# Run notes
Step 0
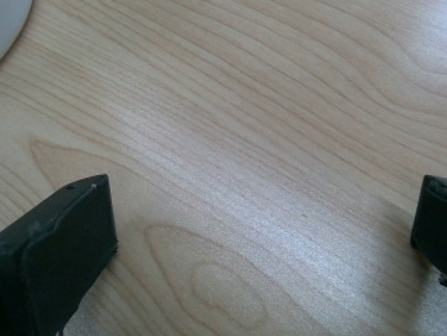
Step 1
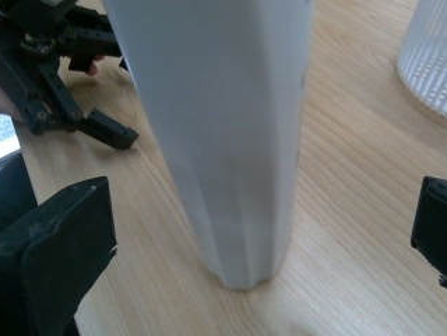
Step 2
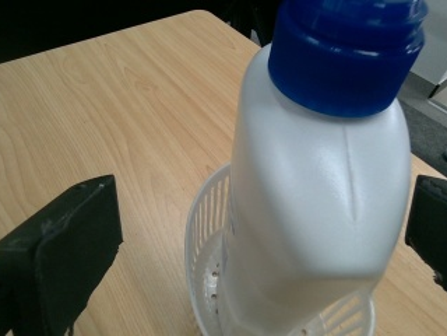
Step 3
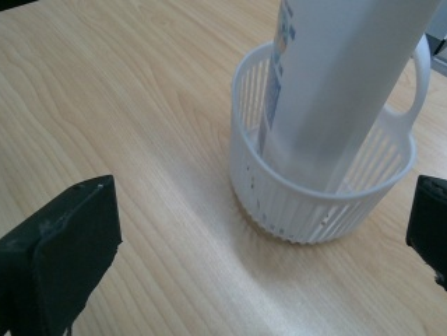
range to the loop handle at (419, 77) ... 16 centimetres.
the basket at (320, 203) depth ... 16 centimetres.
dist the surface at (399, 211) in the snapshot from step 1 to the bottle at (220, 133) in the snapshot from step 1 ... 16 centimetres.
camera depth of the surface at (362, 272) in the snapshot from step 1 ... 18 centimetres.
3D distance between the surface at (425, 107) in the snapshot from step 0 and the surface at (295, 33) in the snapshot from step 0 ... 6 centimetres.
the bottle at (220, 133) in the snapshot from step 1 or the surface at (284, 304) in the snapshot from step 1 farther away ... The surface at (284, 304) in the snapshot from step 1.
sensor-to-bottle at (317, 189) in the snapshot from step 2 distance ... 7 centimetres.
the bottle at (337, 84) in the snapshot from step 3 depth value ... 13 centimetres.
